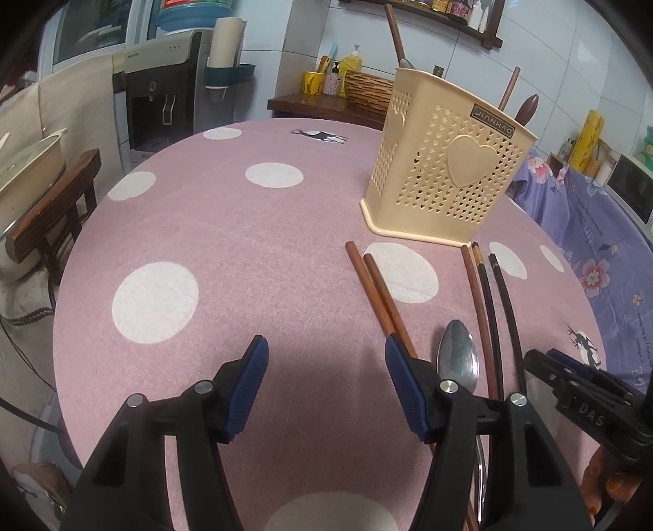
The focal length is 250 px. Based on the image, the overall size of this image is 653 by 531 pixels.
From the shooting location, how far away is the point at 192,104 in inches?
20.89

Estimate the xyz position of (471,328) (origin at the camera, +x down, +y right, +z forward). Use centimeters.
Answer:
(4.5, 12.1, 18.0)

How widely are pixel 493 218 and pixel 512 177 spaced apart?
0.619 ft

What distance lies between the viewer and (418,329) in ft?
0.558

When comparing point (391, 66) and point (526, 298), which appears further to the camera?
point (391, 66)

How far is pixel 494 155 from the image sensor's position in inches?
6.60

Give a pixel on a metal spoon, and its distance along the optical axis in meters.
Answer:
(457, 360), 0.137 meters

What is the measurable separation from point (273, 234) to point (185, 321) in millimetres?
103

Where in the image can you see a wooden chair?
(53,204)

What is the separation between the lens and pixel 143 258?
16.2 centimetres

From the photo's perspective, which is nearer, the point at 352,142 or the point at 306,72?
the point at 352,142

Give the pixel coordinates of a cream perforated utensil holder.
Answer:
(445, 163)

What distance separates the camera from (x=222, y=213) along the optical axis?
8.48 inches

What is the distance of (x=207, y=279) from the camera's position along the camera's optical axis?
0.536 ft

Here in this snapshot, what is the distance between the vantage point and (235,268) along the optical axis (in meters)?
0.175

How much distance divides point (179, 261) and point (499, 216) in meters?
0.478

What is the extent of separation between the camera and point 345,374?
0.139 m

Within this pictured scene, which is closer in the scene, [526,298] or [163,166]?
[526,298]

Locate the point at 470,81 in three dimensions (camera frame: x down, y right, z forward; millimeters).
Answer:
(-886, 661, 745)

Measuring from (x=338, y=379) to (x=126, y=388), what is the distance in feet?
0.423
